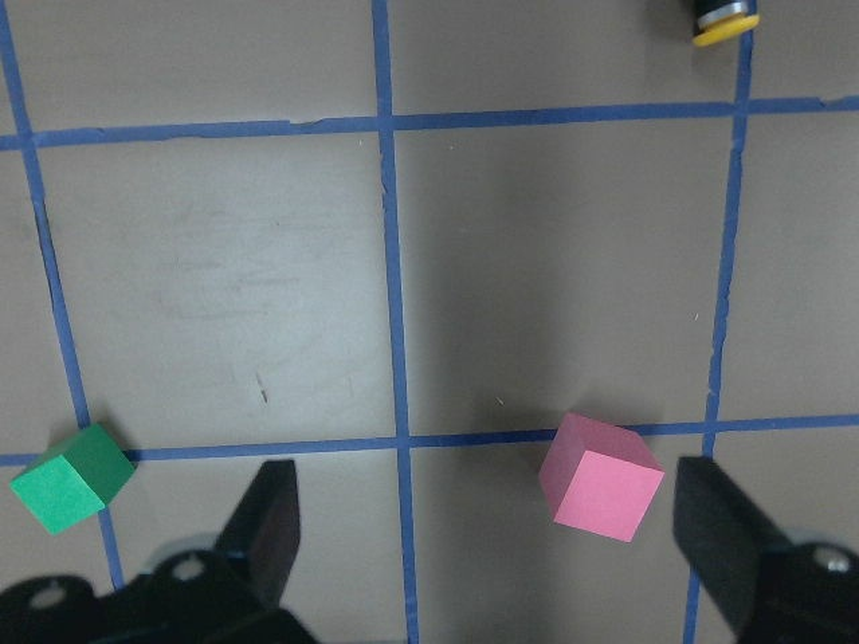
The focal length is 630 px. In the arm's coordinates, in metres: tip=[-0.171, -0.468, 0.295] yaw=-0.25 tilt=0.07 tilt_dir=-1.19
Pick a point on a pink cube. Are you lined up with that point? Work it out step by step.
Pink cube: pixel (600, 475)
Spot straight below the gripper: (447, 263)
Offset right in the image ≈ 0.103 m
Offset up in the image ≈ -0.141 m
Image right, in the arm's axes = (cos(yaw), sin(yaw)) = (cos(-0.25), sin(-0.25)) = (0.969, -0.247)
Image up, in the arm's axes = (-sin(yaw), cos(yaw)) = (0.247, 0.969)
Move = offset right × image right + offset up × image up = 0.103 × (0.969, -0.247) + (-0.141) × (0.247, 0.969) = (0.065, -0.162) m
Goal = tip + move = (-0.171, -0.468) + (0.065, -0.162) = (-0.106, -0.630) m
Length of the move = √(0.065² + (-0.162)²) = 0.175 m
Lined up (within 0.02 m)? 0.175 ≥ 0.02, so no
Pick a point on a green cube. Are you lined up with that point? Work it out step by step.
Green cube: pixel (73, 482)
Spot straight below the gripper: (447, 263)
Offset right in the image ≈ -0.263 m
Offset up in the image ≈ -0.139 m
Image right, in the arm's axes = (cos(yaw), sin(yaw)) = (cos(-0.25), sin(-0.25)) = (0.969, -0.247)
Image up, in the arm's axes = (-sin(yaw), cos(yaw)) = (0.247, 0.969)
Move = offset right × image right + offset up × image up = -0.263 × (0.969, -0.247) + (-0.139) × (0.247, 0.969) = (-0.289, -0.070) m
Goal = tip + move = (-0.171, -0.468) + (-0.289, -0.070) = (-0.460, -0.538) m
Length of the move = √((-0.289)² + (-0.070)²) = 0.297 m
Lined up (within 0.02 m)? 0.297 ≥ 0.02, so no
